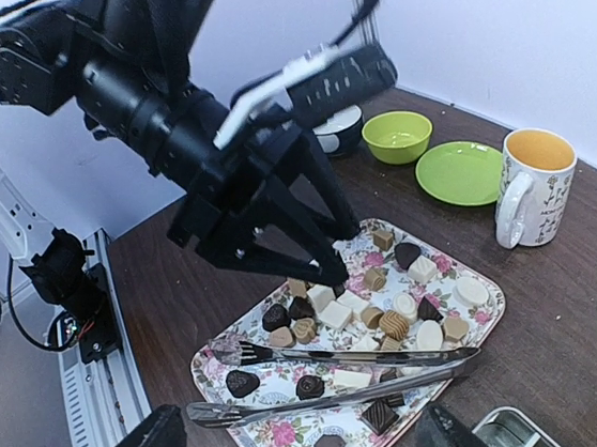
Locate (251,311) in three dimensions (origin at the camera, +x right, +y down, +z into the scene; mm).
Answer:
(-53, 101, 408)

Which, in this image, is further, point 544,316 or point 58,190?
point 58,190

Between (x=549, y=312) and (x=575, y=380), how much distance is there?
0.082m

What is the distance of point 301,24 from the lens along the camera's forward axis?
68.4 centimetres

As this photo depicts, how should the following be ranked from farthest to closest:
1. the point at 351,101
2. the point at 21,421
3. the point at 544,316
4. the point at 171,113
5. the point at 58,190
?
the point at 58,190 > the point at 21,421 > the point at 544,316 > the point at 171,113 > the point at 351,101

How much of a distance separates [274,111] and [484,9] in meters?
0.556

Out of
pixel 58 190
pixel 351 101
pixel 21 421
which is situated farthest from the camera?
pixel 58 190

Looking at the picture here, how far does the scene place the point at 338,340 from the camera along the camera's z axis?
367 mm

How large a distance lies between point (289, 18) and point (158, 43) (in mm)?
605

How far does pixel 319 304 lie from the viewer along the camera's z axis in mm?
391

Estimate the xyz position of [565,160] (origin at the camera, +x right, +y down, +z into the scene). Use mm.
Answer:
(303, -72, 332)

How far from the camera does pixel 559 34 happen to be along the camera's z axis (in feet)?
1.331

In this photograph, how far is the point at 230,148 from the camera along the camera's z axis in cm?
18.1

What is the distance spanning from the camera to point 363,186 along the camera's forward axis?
54.8 centimetres

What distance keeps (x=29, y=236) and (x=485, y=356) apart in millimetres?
537

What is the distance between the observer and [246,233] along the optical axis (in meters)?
0.193

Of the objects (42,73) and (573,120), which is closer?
(42,73)

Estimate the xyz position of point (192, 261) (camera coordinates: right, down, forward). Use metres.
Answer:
(-0.159, 0.056, 0.526)

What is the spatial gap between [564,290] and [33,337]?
0.777 meters

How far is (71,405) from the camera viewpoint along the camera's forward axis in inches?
14.79

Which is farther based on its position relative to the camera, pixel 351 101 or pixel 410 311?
pixel 410 311

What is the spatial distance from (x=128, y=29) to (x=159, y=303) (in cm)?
40.5

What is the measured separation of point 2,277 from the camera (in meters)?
0.561
